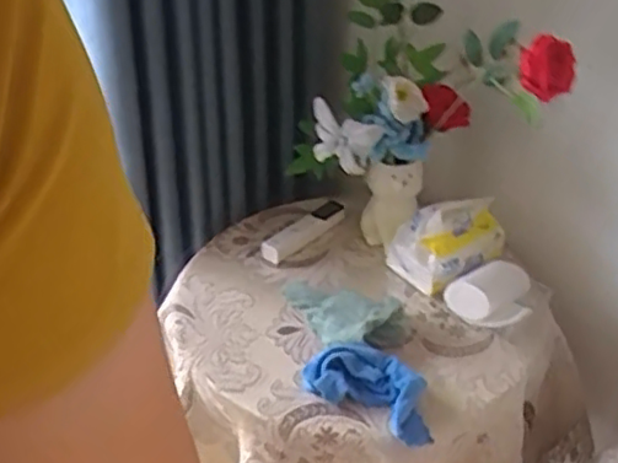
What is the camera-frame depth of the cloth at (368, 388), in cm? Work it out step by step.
Edges: (301, 370), (433, 441)
Actual size across the line of sight ≈ 16.3 cm
Size in the image = √((433 − 301)² + (441 − 370)²) = 150 px
Focal length ≈ 730 px
Distance = focal length × actual size / size in the image = 730 × 16.3 / 150 = 79.3 cm
